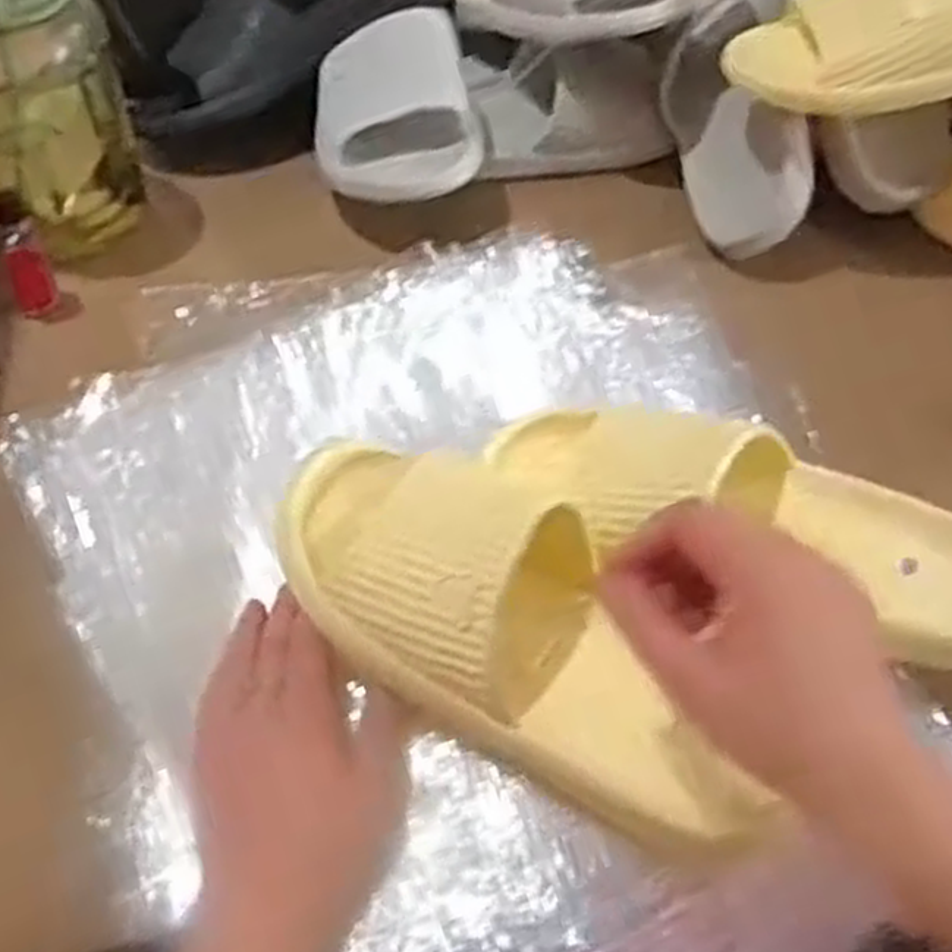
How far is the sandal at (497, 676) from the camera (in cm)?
52.9
